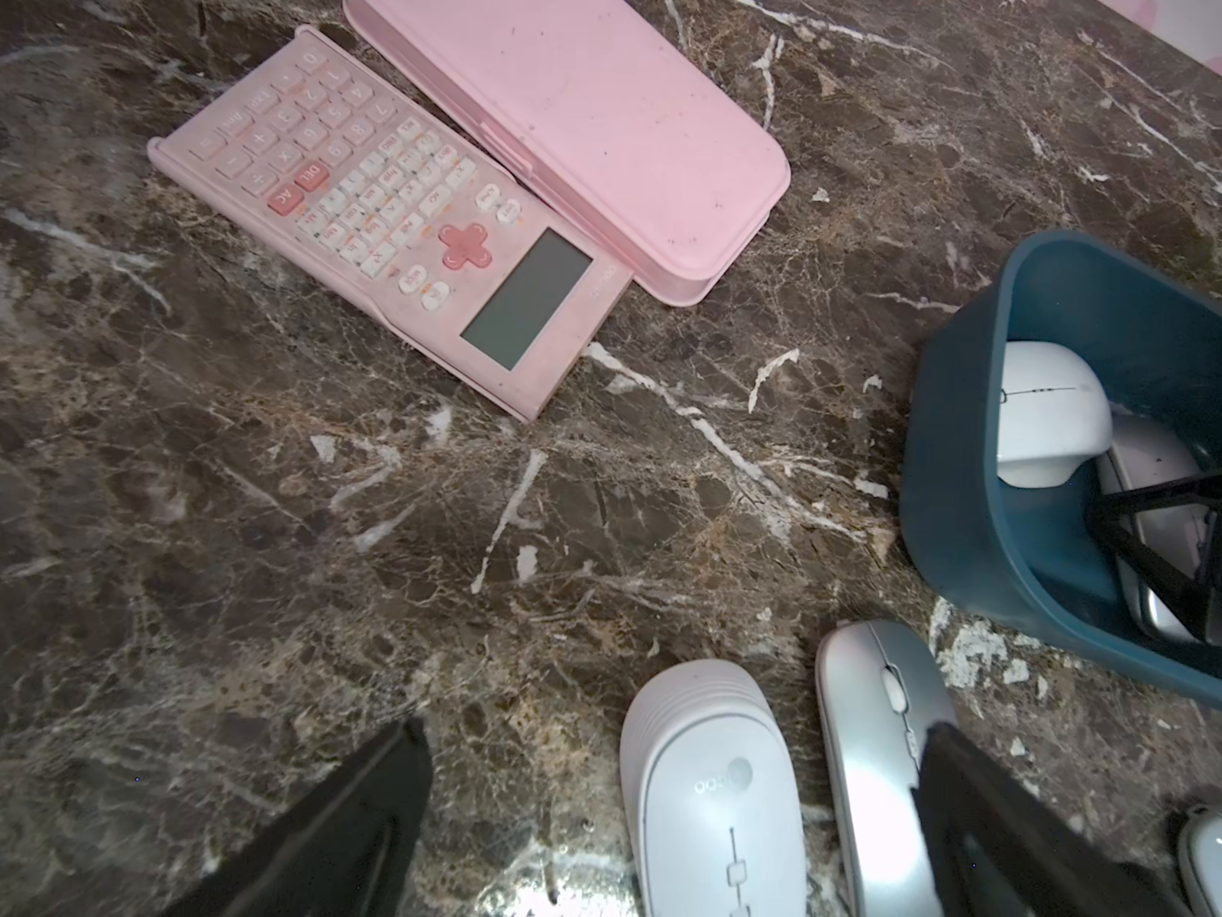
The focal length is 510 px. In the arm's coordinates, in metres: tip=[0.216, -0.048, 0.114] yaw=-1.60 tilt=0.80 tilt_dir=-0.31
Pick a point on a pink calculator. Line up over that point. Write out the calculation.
Pink calculator: pixel (396, 215)
Spot straight below the gripper: (593, 686)
Error right in the image ~ -0.085 m
Error up in the image ~ 0.162 m
Image right, in the arm's axes = (cos(yaw), sin(yaw)) = (cos(-1.60), sin(-1.60)) = (-0.029, -1.000)
Image up, in the arm's axes = (-sin(yaw), cos(yaw)) = (1.000, -0.029)
Move = error right * image right + error up * image up = -0.085 * (-0.029, -1.000) + 0.162 * (1.000, -0.029) = (0.164, 0.080) m
Target = tip + move = (0.216, -0.048) + (0.164, 0.080) = (0.380, 0.032) m
Length of the move = sqrt(0.164**2 + 0.080**2) = 0.182 m
Lined up before the move (within 0.02 m)? 0.182 >= 0.02, so no
